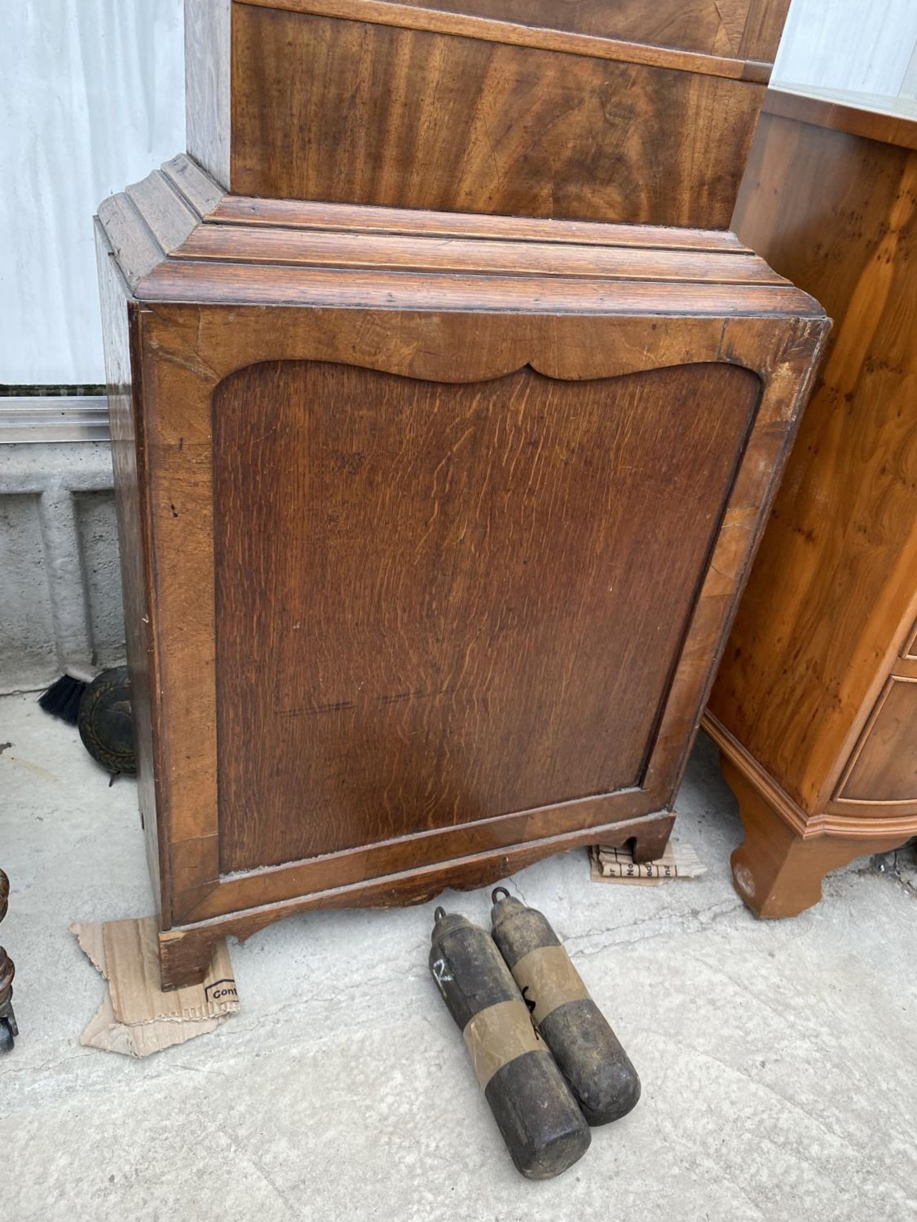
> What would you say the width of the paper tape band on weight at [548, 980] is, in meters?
~0.050 m.
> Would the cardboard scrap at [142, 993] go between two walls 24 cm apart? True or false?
True.
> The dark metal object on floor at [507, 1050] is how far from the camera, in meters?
~0.961 m.
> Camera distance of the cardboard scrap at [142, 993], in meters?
~1.016 m.
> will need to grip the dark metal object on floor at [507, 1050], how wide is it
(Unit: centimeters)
~5.3 cm.
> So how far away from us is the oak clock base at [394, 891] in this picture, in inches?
~42.2 in.
